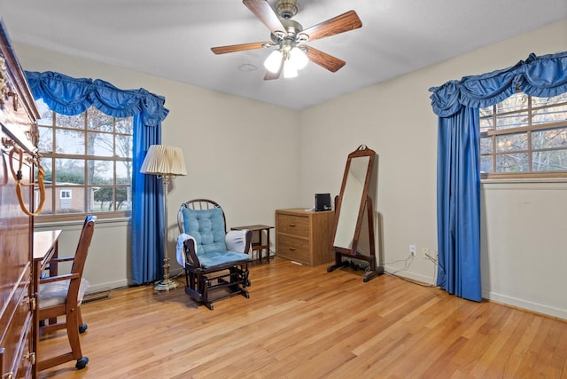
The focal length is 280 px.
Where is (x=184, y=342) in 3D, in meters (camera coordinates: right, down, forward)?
(-0.73, 1.12, 2.03)

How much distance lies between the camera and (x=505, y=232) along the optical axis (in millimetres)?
2635

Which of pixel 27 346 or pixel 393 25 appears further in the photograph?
pixel 393 25

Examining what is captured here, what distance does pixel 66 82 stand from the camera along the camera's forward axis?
8.89 feet

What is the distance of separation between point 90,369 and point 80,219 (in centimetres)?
172

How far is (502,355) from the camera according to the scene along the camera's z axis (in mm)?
1847

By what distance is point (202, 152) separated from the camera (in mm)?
3787

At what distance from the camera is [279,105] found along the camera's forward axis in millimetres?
4629

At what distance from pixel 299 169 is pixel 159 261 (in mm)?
2715

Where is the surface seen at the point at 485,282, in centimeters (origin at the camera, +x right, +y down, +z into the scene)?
(202, 93, 276)

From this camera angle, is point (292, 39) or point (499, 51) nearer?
point (292, 39)

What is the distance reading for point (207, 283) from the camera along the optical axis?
2662 mm

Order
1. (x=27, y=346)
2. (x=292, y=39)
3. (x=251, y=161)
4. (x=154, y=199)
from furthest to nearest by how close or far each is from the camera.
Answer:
(x=251, y=161), (x=154, y=199), (x=292, y=39), (x=27, y=346)

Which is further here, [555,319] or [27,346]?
[555,319]

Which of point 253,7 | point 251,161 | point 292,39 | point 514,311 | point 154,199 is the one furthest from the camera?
point 251,161

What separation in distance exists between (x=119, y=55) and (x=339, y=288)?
11.1 ft

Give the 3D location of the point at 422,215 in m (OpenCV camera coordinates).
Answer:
(1.64, 0.30, 3.26)

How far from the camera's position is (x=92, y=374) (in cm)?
168

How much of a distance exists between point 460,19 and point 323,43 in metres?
1.13

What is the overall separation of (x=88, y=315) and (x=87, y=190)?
131 cm

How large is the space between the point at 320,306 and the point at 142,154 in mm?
2530

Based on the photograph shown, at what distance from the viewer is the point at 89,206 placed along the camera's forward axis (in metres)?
3.03

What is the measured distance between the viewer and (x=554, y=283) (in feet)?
7.79
